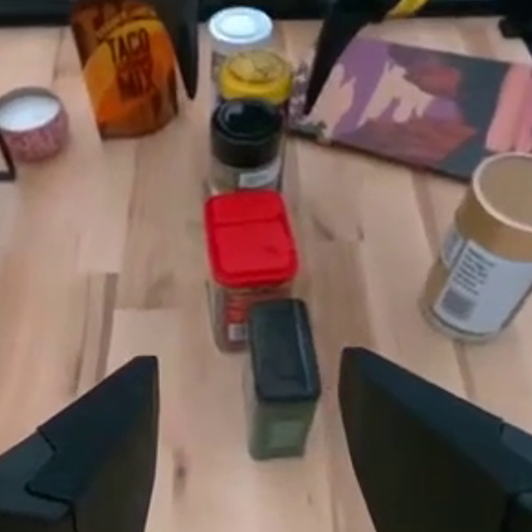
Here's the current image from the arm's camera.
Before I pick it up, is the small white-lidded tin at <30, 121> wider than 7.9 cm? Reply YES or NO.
NO.
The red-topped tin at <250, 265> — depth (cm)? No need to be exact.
Its depth is about 32 cm.
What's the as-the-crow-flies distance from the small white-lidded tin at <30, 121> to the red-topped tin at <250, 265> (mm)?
The distance is about 252 mm.
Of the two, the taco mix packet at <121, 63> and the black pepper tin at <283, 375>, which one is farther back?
The taco mix packet is further away.
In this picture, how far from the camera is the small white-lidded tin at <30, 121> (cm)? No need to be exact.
Close to 47 cm.
